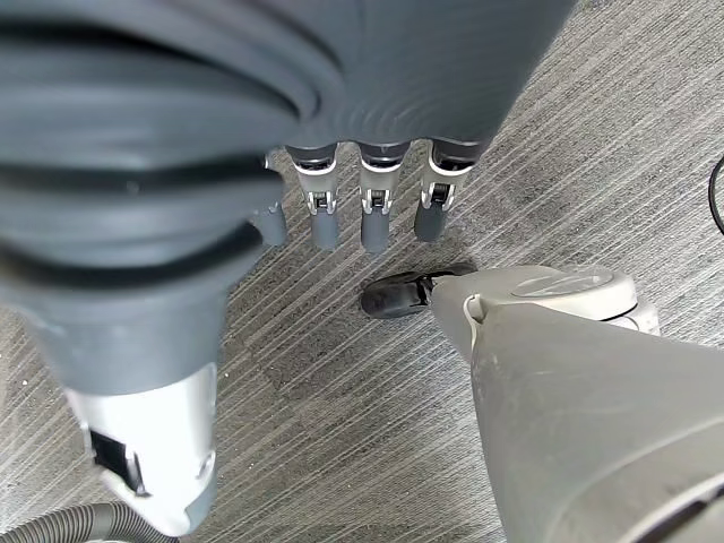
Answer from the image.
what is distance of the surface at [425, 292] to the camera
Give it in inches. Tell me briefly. Close to 20.2 inches.
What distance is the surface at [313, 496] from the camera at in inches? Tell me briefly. About 24.1 inches.
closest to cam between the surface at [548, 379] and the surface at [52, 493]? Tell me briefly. The surface at [548, 379], I think.
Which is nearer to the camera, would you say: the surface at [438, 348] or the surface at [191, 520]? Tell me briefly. That would be the surface at [191, 520].
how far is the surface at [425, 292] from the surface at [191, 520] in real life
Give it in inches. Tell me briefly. Estimated: 18.3 inches.
